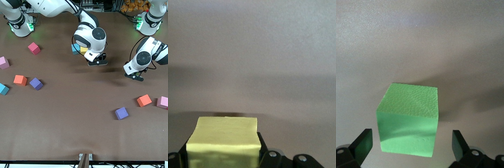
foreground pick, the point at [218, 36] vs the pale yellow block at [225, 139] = pale yellow block at [225, 139]
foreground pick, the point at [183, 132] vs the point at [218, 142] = point at [218, 142]
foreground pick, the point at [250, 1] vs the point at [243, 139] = point at [243, 139]
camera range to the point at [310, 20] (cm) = 19.1
